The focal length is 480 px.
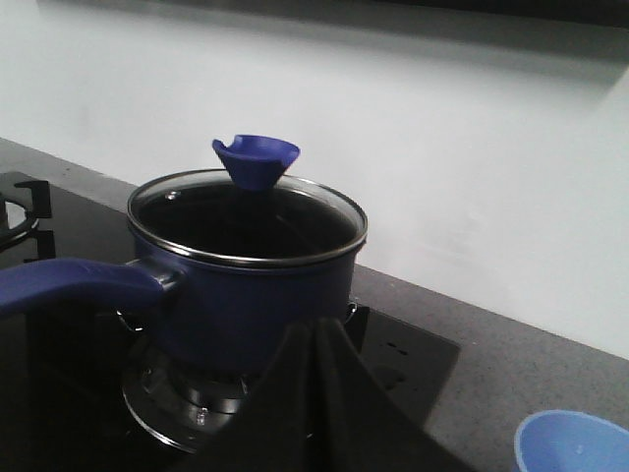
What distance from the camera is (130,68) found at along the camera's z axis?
28.67 inches

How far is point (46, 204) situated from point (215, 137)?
234 millimetres

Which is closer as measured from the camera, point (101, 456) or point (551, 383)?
point (101, 456)

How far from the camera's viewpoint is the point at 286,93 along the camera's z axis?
0.604 metres

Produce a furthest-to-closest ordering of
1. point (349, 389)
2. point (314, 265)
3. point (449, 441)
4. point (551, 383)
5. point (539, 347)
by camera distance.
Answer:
point (539, 347), point (551, 383), point (449, 441), point (314, 265), point (349, 389)

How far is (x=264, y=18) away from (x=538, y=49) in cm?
31.1

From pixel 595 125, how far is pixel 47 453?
0.520m

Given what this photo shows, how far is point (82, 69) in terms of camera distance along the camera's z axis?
78.0cm

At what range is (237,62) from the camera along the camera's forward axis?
2.057ft

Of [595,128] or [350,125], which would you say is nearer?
[595,128]

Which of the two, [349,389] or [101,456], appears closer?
[349,389]

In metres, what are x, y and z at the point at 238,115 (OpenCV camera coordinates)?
(-0.098, -0.147, 0.652)

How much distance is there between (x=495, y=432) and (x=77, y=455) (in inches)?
12.23

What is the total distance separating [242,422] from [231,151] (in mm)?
285

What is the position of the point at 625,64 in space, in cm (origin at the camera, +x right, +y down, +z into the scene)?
(27.9, -14.2, 43.2)

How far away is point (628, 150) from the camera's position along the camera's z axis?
17.85 inches

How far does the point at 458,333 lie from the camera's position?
20.03 inches

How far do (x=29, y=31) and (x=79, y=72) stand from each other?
12.4cm

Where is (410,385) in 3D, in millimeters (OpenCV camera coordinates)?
(86, 141, 424)

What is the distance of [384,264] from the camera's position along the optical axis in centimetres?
60.7

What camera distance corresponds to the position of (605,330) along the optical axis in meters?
0.508

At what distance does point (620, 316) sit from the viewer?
49.8 centimetres

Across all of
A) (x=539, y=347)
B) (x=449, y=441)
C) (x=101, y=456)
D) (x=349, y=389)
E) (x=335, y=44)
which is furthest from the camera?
(x=335, y=44)
